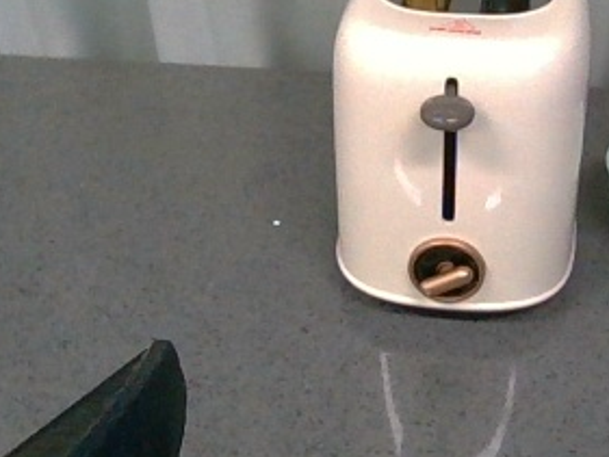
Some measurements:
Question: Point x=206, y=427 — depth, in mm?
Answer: 424

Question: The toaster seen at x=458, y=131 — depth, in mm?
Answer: 393

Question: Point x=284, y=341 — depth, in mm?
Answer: 471

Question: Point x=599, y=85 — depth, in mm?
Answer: 715

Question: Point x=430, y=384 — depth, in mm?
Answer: 433

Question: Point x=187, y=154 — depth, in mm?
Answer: 651

